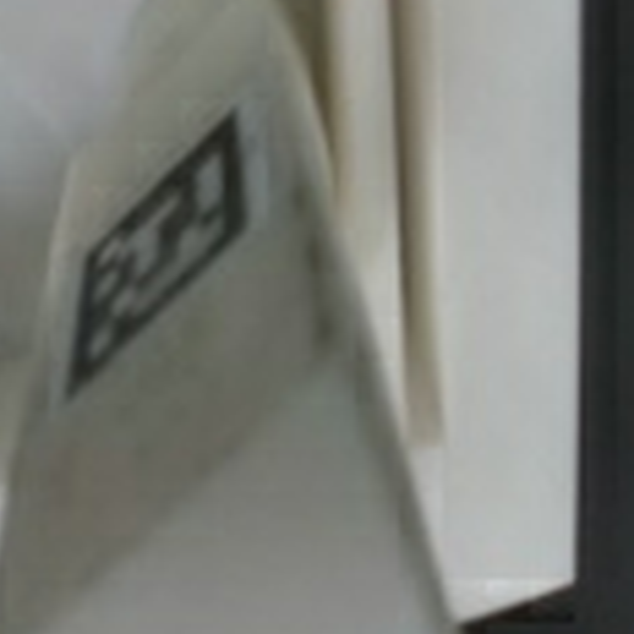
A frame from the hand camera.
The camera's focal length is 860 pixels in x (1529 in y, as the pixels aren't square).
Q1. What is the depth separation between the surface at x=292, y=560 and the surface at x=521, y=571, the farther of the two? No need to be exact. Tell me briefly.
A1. 3 inches behind.

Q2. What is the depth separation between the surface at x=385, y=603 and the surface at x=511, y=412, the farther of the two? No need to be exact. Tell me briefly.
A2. 3 inches behind.

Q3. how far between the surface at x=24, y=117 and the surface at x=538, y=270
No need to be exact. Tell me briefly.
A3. About 3 inches apart.

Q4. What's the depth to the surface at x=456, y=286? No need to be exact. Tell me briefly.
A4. That's 5 inches.

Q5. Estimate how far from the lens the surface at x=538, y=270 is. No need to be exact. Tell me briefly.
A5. The camera is 5 inches from the surface at x=538, y=270.

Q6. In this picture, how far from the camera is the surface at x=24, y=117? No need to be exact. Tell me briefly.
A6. Depth: 5 inches.

